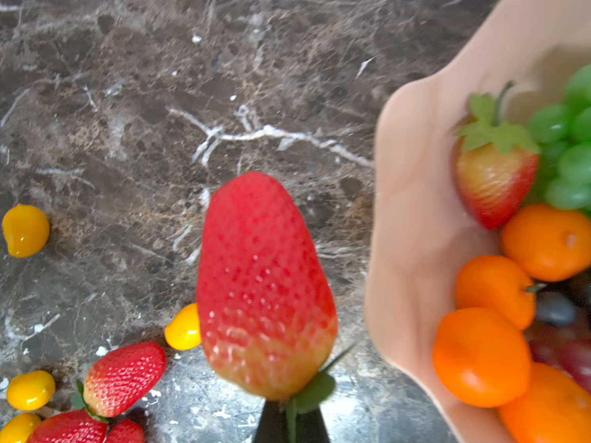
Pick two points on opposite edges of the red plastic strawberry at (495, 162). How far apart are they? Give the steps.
True size ≈ 6.4 cm
Edge pixels: (469, 101), (516, 210)
Apparent size = √((516 − 469)² + (210 − 101)²) = 119 px
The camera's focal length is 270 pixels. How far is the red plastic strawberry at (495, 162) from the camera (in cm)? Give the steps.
Distance from the camera = focal length × true size / apparent size = 270 × 6.4 / 119 = 14.5 cm
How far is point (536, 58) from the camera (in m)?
0.145
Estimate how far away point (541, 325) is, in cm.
15.8
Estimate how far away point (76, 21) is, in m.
0.232
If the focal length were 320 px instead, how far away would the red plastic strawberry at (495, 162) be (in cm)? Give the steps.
Distance from the camera = focal length × true size / apparent size = 320 × 6.4 / 119 = 17.2 cm
